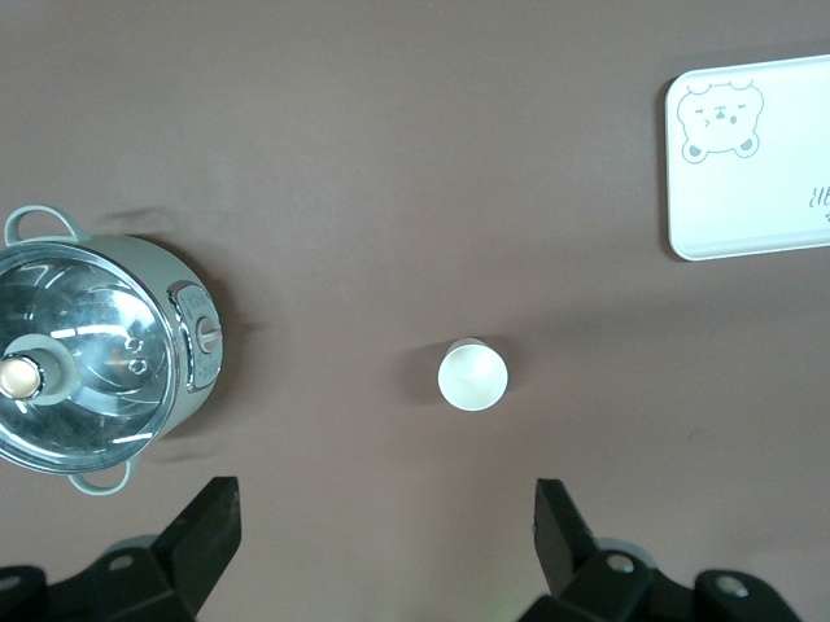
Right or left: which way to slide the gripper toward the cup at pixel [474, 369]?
right
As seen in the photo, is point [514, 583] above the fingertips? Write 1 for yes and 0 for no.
0
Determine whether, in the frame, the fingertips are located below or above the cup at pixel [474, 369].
below
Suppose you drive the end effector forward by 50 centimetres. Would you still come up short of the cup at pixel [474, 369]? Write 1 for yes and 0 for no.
0
